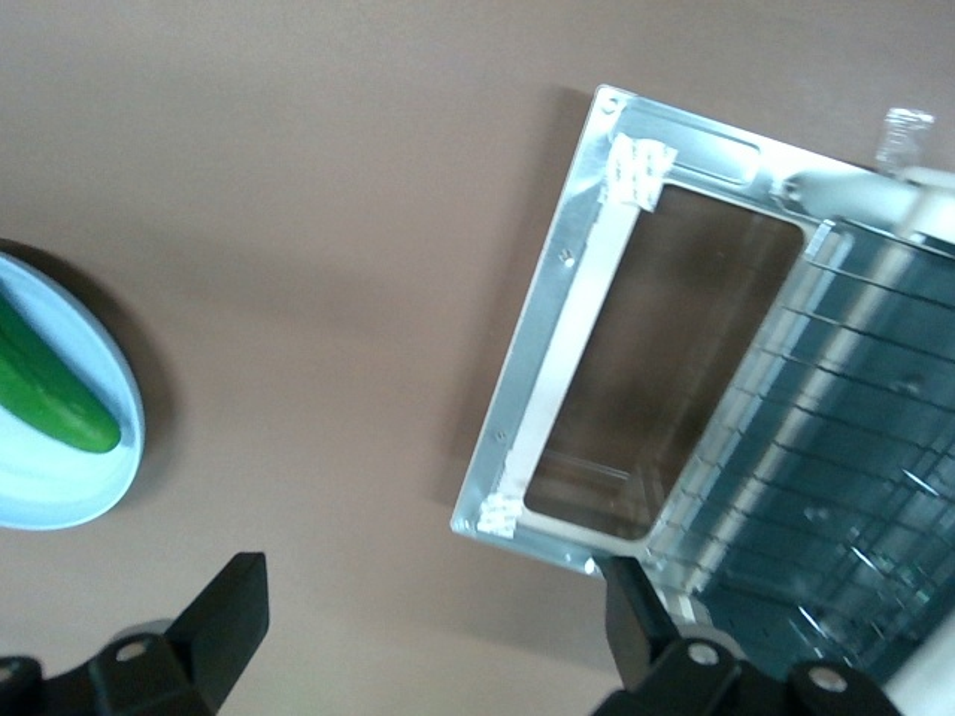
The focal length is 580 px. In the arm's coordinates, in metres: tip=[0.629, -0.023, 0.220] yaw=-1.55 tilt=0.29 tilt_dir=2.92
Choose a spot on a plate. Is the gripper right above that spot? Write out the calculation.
Plate: pixel (61, 476)
Where the gripper would land: (494, 298)
Gap right in the image ~ -0.333 m
Gap up in the image ~ -0.139 m
Image right, in the arm's axes = (cos(yaw), sin(yaw)) = (cos(-1.55), sin(-1.55)) = (0.021, -1.000)
Image up, in the arm's axes = (-sin(yaw), cos(yaw)) = (1.000, 0.021)
Move = gap right * image right + gap up * image up = -0.333 * (0.021, -1.000) + (-0.139) * (1.000, 0.021) = (-0.146, 0.330) m
New position = tip + move = (0.629, -0.023) + (-0.146, 0.330) = (0.483, 0.307) m
Distance to move = sqrt((-0.146)**2 + 0.330**2) = 0.361 m
Lined up (within 0.02 m)? 0.361 >= 0.02, so no
